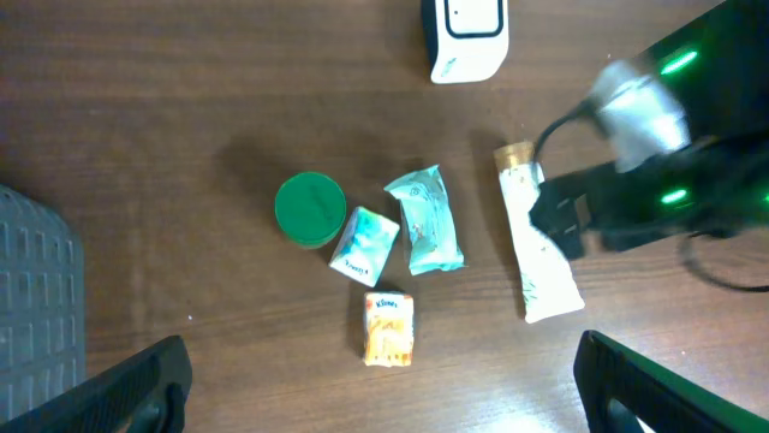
> Tell me how far into the scene the teal packet near <417, 190> sits, measured from the camera.
421 mm
> Planning a pinch grasp on the green screw lid: how wide is it?
63 mm
> Can you tell how far the green screw lid is from the camera?
362 mm
